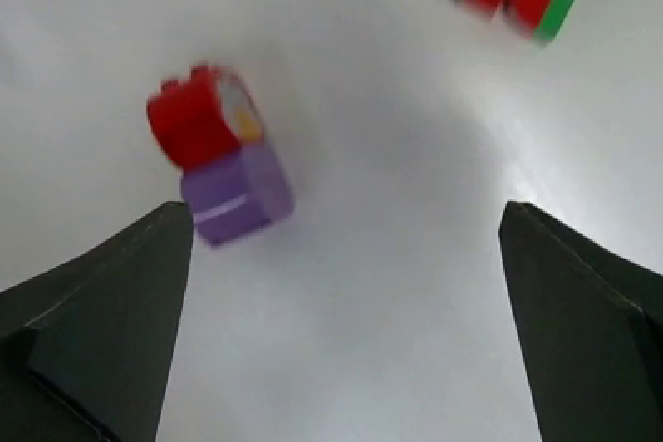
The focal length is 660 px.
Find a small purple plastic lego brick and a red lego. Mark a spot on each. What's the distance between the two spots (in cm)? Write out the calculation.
Small purple plastic lego brick: at (238, 195), depth: about 28.0 cm
Red lego: at (201, 118), depth: about 28.4 cm
Offset across the image: about 3.7 cm
Depth offset = 28.4 - 28.0 = 0.4 cm
Straight-line distance = sqrt(offset across the image^2 + depth offset^2) = sqrt(3.7^2 + 0.4^2) = 3.7 cm
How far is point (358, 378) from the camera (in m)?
0.333
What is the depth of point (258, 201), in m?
0.282
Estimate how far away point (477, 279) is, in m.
0.326
